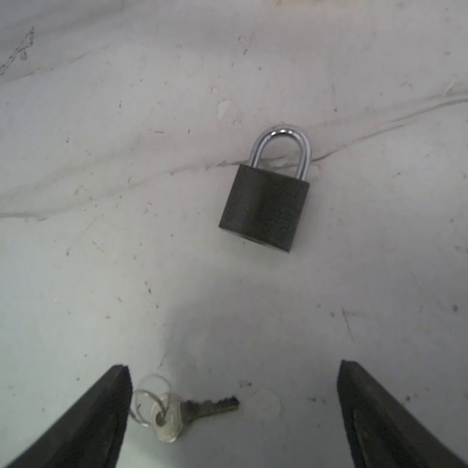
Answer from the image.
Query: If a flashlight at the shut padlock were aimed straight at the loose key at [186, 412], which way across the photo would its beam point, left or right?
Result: left
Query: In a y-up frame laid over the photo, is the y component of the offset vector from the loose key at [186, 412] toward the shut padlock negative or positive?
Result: positive
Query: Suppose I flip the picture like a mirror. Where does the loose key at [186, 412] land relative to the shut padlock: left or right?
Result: right
